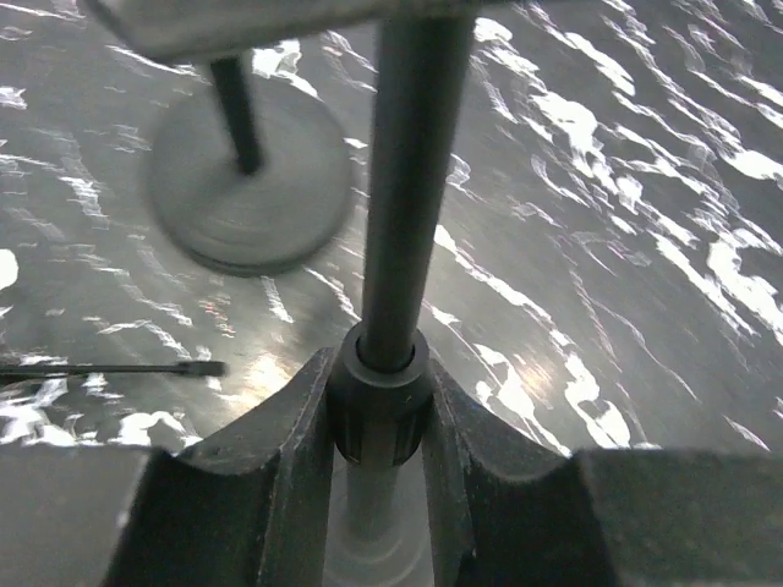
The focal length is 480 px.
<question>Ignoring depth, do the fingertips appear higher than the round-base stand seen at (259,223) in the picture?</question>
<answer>no</answer>
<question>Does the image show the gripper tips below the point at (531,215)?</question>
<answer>yes</answer>
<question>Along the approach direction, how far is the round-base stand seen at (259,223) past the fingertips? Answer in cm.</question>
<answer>about 10.6 cm</answer>
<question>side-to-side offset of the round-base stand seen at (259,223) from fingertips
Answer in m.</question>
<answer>left: 0.062 m</answer>
